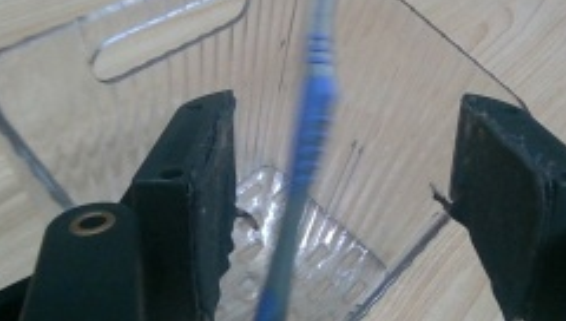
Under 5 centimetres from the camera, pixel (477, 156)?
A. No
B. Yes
A
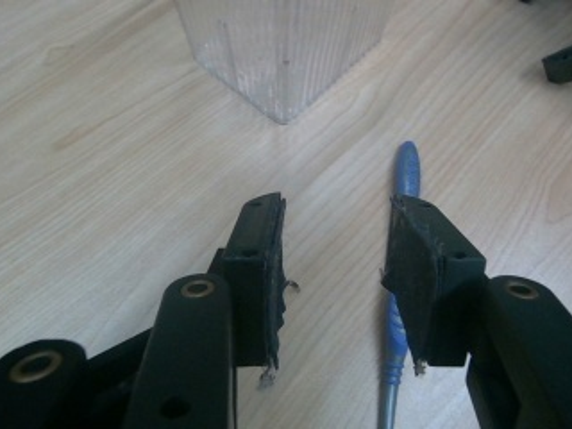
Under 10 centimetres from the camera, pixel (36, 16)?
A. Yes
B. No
B
